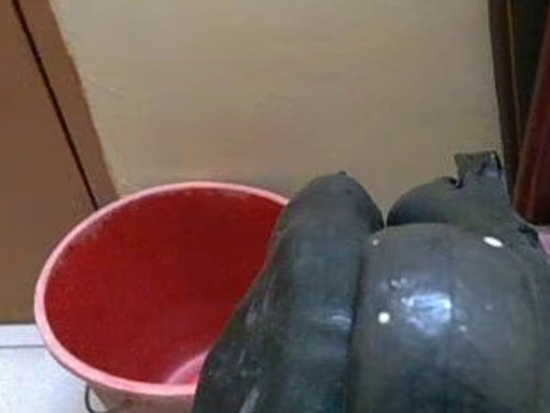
The z-distance from the camera to the point at [374, 119] is 0.706 meters.
The z-distance from the camera to the point at [532, 2] is 0.540 meters.
The z-distance from the camera to the point at [269, 52] is 0.671 meters.
The z-distance from the camera to the point at [257, 161] is 0.771 meters.
The z-distance from the camera to the point at [211, 377] is 0.067 meters.
The z-distance from the camera to the point at [185, 360] is 0.869 meters.
The depth of the point at [129, 180] is 0.815 meters.
A straight line from the point at [211, 377] to the point at [257, 161] would be 0.707 meters long.
